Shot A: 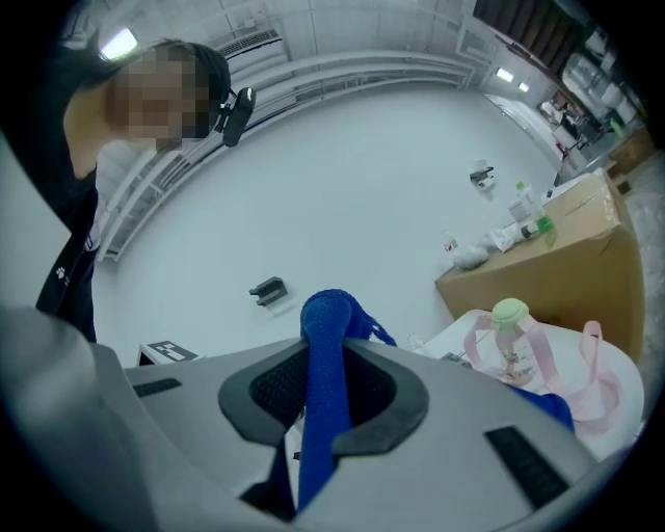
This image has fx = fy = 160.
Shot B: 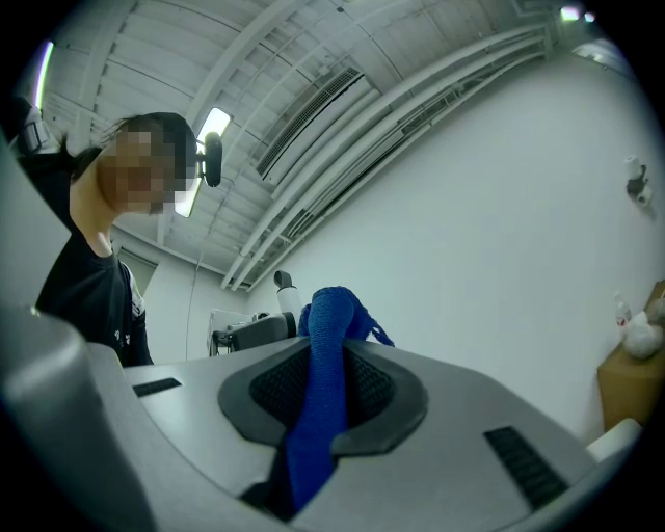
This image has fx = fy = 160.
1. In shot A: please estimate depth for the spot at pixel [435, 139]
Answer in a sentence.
It's about 105.6 centimetres away.
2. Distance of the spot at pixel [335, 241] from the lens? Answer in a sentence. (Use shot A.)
It's 91.5 centimetres away.
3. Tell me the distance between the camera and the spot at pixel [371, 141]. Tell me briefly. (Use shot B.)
Depth: 114.0 centimetres.
